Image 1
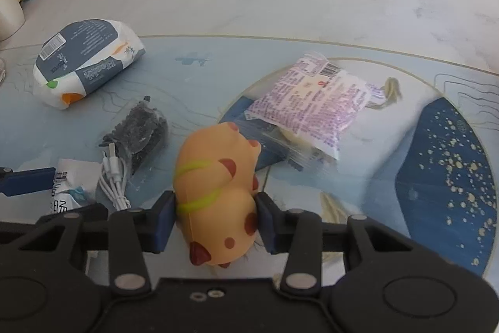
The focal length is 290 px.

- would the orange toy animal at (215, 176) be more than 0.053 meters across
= no
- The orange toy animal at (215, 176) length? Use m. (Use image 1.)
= 0.069
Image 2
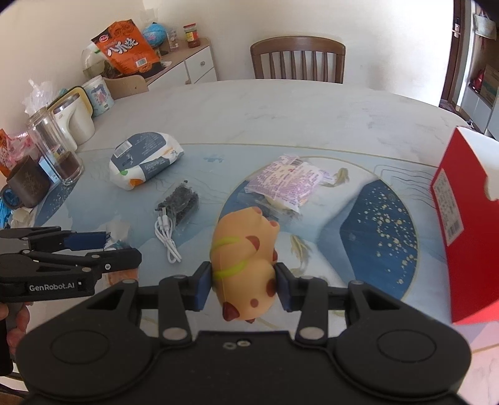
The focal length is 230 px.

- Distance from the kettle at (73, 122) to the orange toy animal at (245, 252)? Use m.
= 0.616
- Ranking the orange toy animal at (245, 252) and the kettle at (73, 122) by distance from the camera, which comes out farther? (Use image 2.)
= kettle
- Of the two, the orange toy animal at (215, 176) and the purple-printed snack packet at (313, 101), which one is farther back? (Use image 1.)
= purple-printed snack packet
